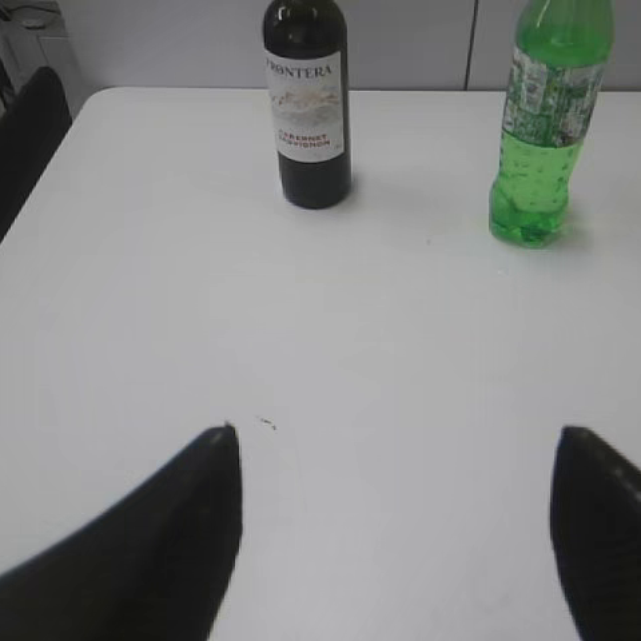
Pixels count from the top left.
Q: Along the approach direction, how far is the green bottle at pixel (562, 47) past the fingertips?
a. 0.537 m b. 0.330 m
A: b.
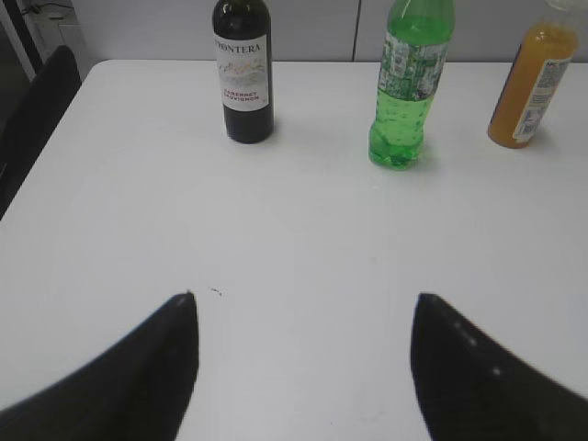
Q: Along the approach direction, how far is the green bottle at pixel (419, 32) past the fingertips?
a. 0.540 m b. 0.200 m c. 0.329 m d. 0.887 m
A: c.
